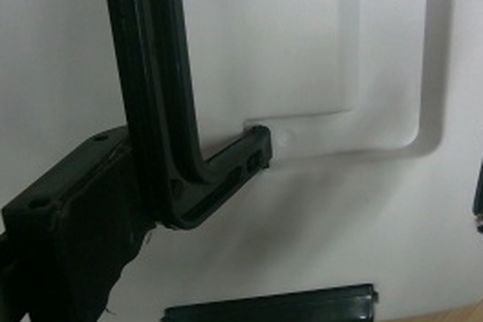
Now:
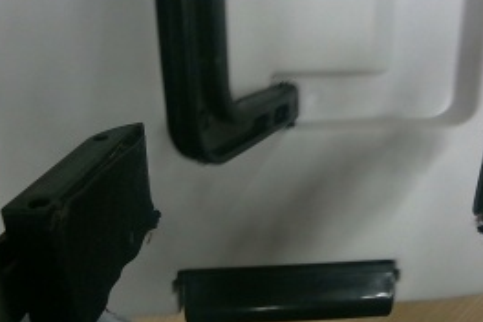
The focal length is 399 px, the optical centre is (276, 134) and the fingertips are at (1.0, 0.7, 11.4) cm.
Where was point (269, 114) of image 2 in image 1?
[242, 165]
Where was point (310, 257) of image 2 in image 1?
[292, 286]
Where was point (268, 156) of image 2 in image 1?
[245, 198]
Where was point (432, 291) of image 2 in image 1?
[409, 310]
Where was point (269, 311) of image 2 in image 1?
out of view
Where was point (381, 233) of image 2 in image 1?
[358, 258]
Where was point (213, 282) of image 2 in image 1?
[200, 316]
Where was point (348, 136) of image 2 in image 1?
[323, 170]
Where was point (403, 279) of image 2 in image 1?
[381, 300]
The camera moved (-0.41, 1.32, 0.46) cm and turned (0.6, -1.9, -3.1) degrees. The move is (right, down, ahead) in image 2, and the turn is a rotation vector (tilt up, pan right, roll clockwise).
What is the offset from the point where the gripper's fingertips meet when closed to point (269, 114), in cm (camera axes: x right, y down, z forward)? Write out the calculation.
In image 1: (242, 165)
Lens distortion: small
Corrected for the turn = (242, 165) rotated by (-0.6, 1.9, 3.1) degrees = (254, 168)
Disparity in y = 168 − 114 = 54 px
Pixels from centre = 168 − 134 = 34 px
Depth = (focal length × move down − pixels from centre × move ahead) / disparity = (399 × 1.32 − 34 × 0.46) / 54 = (526.68 − 15.64) / 54 = 511.04 / 54 = 9.5 cm
Right of the camera = (x − centre x) × depth / focal length = (269 − 276) × 9.5 / 399 = -0.2 cm
Down from the camera = (y − centre y) × depth / focal length = (114 − 134) × 9.5 / 399 = -0.5 cm
Offset = (right, down, depth) − fingertips = (-0.2, -0.5, 9.5) − (1.0, 0.7, 11.4) = (-1.2, -1.2, -1.9) cm
If I closed now, would that point be between the fingertips? maybe
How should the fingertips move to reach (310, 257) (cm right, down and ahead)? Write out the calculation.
In image 1: (292, 286)
Lens distortion: small
Corrected for the turn = (292, 286) rotated by (-0.6, 1.9, 3.1) degrees = (297, 292)
Disparity in y = 292 − 257 = 35 px
Pixels from centre = 292 − 134 = 158 px
Depth = (focal length × move down − pixels from centre × move ahead) / disparity = (399 × 1.32 − 158 × 0.46) / 35 = (526.68 − 72.68) / 35 = 454 / 35 = 13.0 cm
Right of the camera = (x − centre x) × depth / focal length = (310 − 276) × 13.0 / 399 = 1.1 cm
Down from the camera = (y − centre y) × depth / focal length = (257 − 134) × 13.0 / 399 = 4.0 cm
Offset = (right, down, depth) − fingertips = (1.1, 4.0, 13.0) − (1.0, 0.7, 11.4) = (0.1, 3.3, 1.6) cm
If I closed now, would that point be between the fingertips? no
